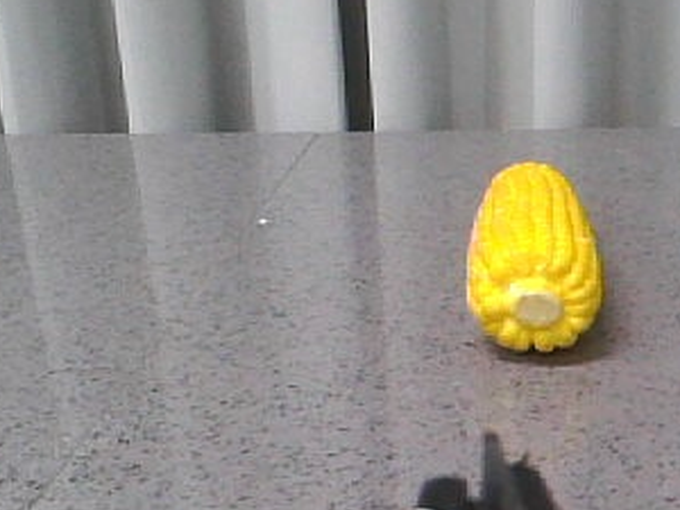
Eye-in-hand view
distance from the surface at <282, 12> to the surface at <311, 107> is roughly 2.7 in
The distance from the surface at <658, 325> to the surface at <334, 264> is 6.3 in.
Of the surface at <334, 264> and the surface at <311, 107>, the one in front from the camera's view is the surface at <334, 264>.
Given the surface at <282, 12> and the surface at <583, 486>, the farther one from the lens is the surface at <282, 12>.
In camera coordinates, the surface at <658, 325> has a depth of 17.0 in.
From the viewpoint of this photo, the surface at <561, 89> is 28.8 in away.
